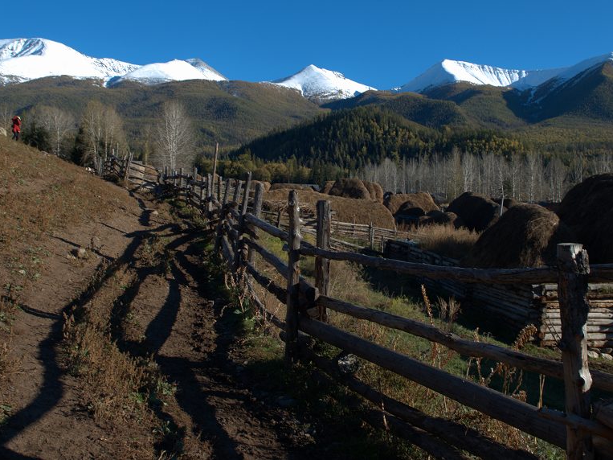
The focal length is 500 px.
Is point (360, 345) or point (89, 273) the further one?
point (89, 273)

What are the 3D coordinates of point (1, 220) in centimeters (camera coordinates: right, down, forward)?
(-585, -18, 1014)

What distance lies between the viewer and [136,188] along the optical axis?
25886 millimetres

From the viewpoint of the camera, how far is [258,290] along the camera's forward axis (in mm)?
8642

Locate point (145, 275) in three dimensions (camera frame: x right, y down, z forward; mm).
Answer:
(-2846, 810, 9183)

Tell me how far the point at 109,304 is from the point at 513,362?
5693 mm

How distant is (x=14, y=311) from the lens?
20.3 feet

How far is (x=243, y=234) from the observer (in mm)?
9889

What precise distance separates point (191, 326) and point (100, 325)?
133cm

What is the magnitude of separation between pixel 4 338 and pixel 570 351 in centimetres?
526

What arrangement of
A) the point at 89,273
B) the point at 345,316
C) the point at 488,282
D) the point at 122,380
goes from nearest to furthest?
the point at 488,282, the point at 122,380, the point at 345,316, the point at 89,273

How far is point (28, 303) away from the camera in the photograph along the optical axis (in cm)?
678

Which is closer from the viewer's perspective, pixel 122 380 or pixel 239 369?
pixel 122 380

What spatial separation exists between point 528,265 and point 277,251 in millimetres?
7062

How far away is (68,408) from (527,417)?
3402 mm

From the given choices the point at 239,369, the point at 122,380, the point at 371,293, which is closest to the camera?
the point at 122,380

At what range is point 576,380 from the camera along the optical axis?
8.65 feet

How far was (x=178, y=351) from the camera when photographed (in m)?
6.09

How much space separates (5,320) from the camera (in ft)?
19.2

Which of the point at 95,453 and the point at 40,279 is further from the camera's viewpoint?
the point at 40,279

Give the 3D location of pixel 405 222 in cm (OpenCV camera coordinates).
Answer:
(673, -52, 3368)

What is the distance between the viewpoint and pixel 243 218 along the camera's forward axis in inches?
392

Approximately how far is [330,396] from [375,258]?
4.63 feet
